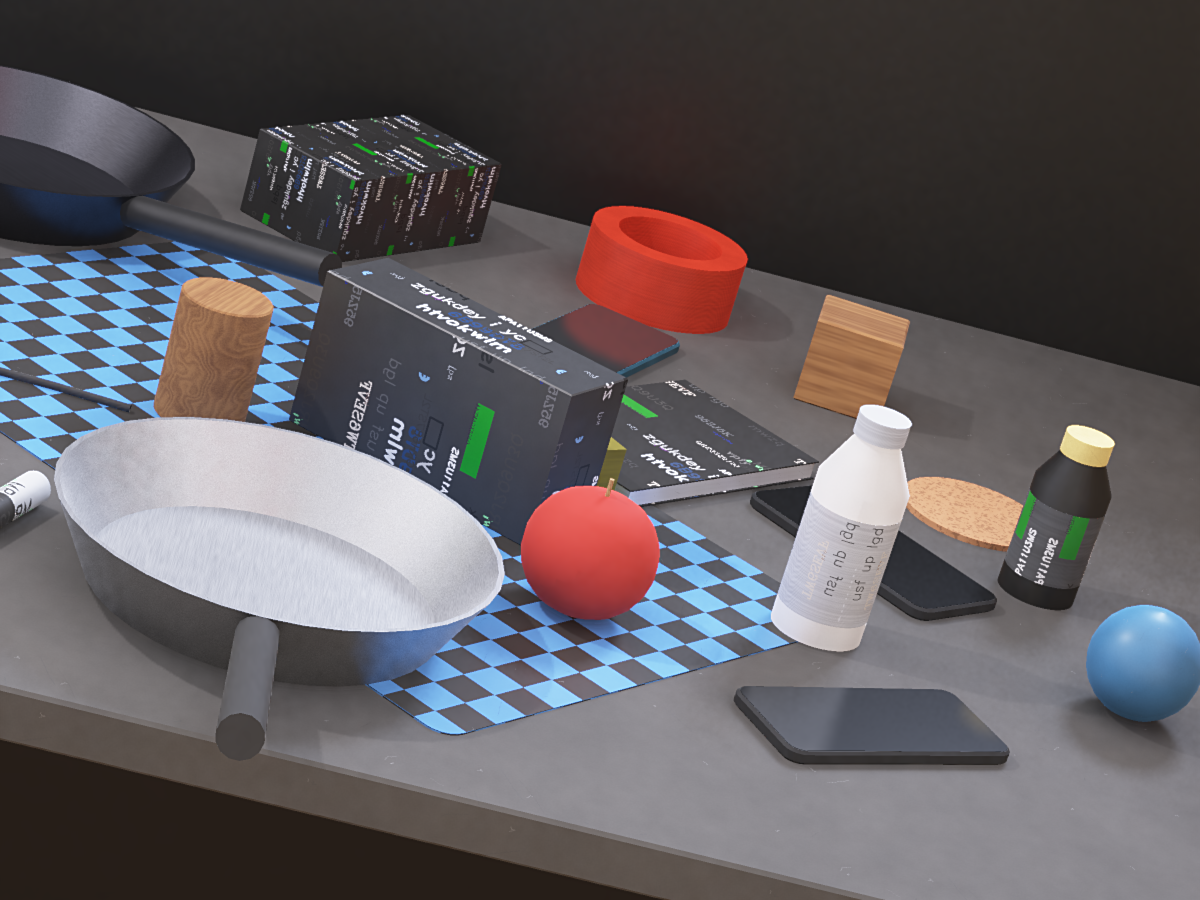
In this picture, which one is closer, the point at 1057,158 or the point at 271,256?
the point at 271,256

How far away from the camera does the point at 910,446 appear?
2.23m

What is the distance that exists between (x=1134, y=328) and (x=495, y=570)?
35.17 inches

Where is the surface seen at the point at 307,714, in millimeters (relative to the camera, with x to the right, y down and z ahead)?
(-145, 131, 1645)

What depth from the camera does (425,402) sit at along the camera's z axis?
75.53 inches

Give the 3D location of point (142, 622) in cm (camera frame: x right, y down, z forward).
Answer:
(-22.9, 8.6, 166.5)

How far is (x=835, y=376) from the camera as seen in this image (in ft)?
7.35

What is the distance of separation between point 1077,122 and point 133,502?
3.045 ft

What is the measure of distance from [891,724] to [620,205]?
2.486 ft

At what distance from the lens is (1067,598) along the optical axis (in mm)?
2036

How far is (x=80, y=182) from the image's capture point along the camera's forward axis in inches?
88.43

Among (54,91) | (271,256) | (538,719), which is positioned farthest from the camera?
(54,91)

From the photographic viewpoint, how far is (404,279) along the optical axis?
1961 mm

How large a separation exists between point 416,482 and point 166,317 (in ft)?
1.03

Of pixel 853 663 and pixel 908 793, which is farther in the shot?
pixel 853 663

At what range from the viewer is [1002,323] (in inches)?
98.54

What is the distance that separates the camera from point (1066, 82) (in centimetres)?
243.2
